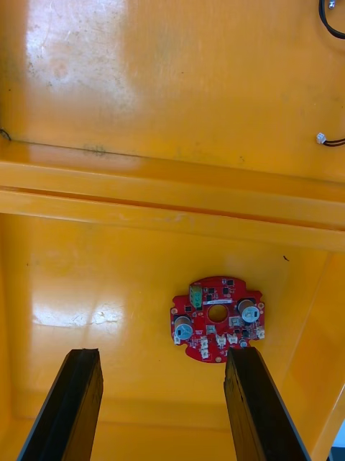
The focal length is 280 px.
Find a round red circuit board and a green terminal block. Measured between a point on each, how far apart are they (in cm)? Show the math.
Round red circuit board: pixel (211, 318), depth ~ 27.7 cm
Green terminal block: pixel (195, 293), depth ~ 26.2 cm
Difference in the image plane ~ 3.3 cm
Depth difference = 27.7 - 26.2 = 1.5 cm
Straight-line distance = sqrt(difference in the image plane**2 + depth difference**2) = sqrt(3.3**2 + 1.5**2) = 3.6 cm
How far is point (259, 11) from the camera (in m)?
0.196
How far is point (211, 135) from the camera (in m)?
0.223
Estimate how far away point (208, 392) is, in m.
0.318
